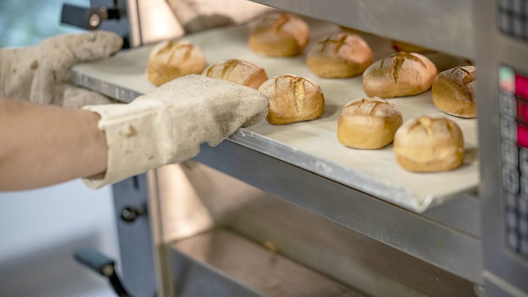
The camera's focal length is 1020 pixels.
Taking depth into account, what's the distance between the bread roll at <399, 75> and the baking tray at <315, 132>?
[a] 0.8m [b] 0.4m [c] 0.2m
c
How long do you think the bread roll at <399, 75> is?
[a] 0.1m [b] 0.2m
a
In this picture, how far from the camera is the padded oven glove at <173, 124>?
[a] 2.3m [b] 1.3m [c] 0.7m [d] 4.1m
b
